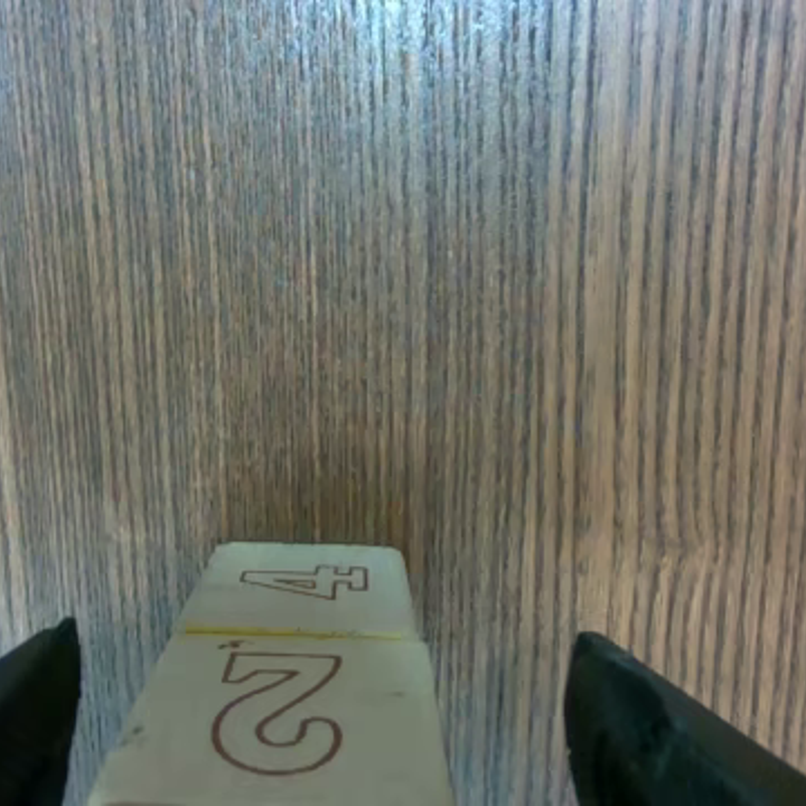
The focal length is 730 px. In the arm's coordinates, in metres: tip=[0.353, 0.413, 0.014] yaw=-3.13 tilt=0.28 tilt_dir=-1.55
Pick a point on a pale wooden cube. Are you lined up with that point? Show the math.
Pale wooden cube: at (276, 719)
Going straight down, the gripper lands at: (322, 595)
Error right in the picture ≈ -0.004 m
Error up in the picture ≈ 0.008 m, ignoring height (the point only appears below the landing spot because of the viewpoint)
Picture right, in the arm's axes = (cos(yaw), sin(yaw)) = (cos(-3.13), sin(-3.13)) = (-1.000, -0.012)
Picture up, in the arm's axes = (-sin(yaw), cos(yaw)) = (0.012, -1.000)
Move = error right · picture right + error up · picture up = -0.004 · (-1.000, -0.012) + 0.008 · (0.012, -1.000) = (0.004, -0.008) m
New position = tip + move = (0.353, 0.413) + (0.004, -0.008) = (0.357, 0.405) m
Distance to move = √(0.004² + (-0.008)²) = 0.009 m
Lined up (within 0.02 m)? 0.009 < 0.02, so yes
